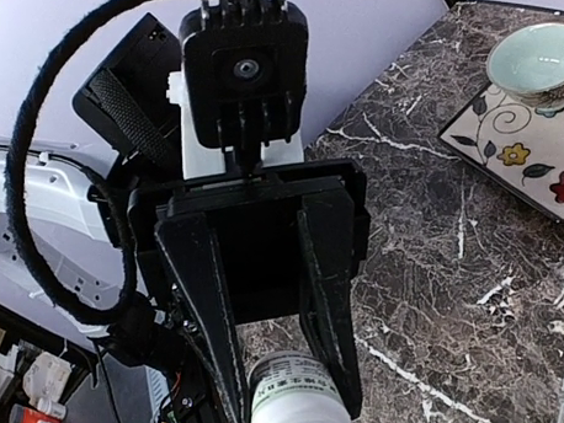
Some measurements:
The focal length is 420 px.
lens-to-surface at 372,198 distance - 20 inches
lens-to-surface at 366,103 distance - 26 inches
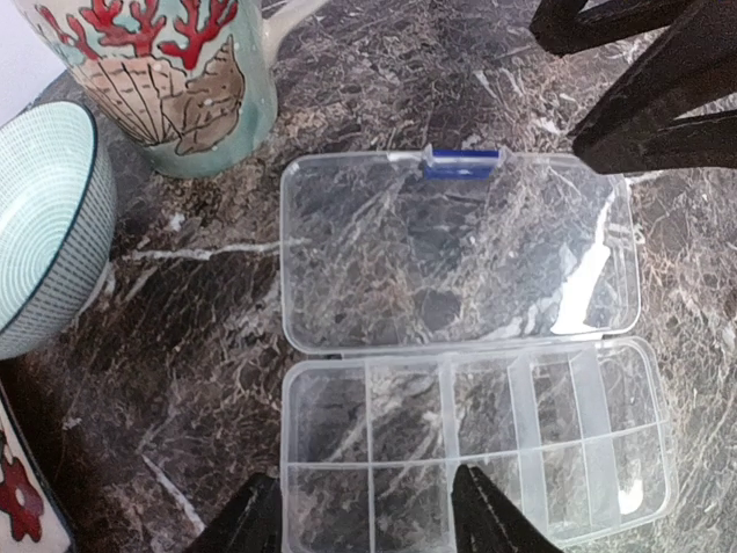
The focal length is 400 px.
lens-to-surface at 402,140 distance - 7 inches
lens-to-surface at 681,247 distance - 6 inches
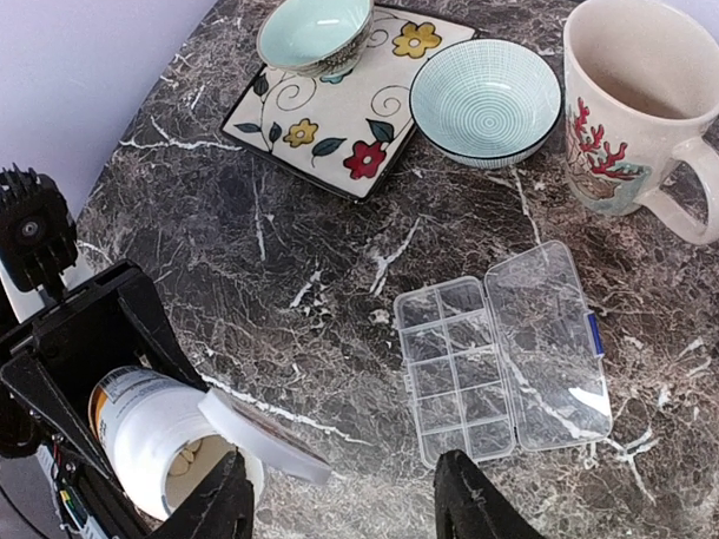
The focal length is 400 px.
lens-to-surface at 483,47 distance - 11 inches
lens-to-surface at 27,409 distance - 5 inches
